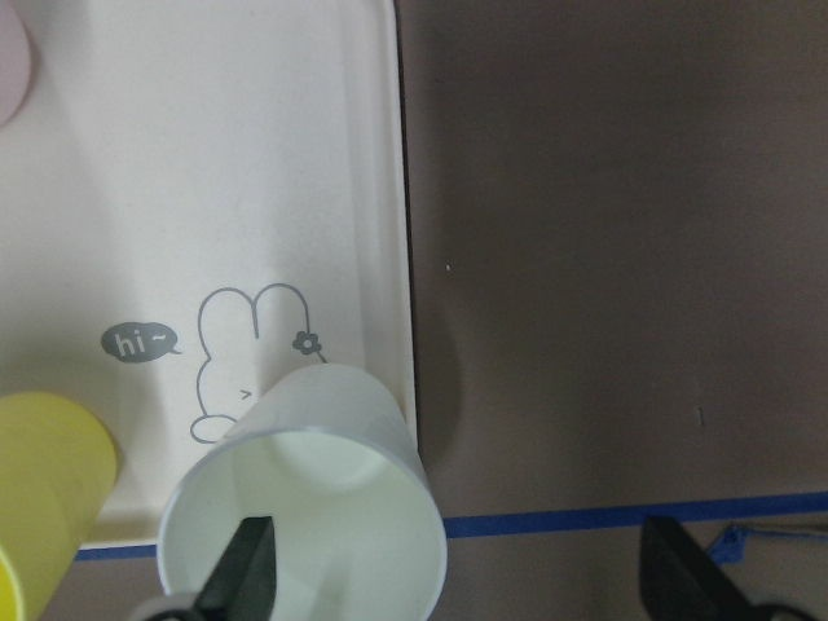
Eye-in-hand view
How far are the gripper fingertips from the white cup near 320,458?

roughly 0.095m

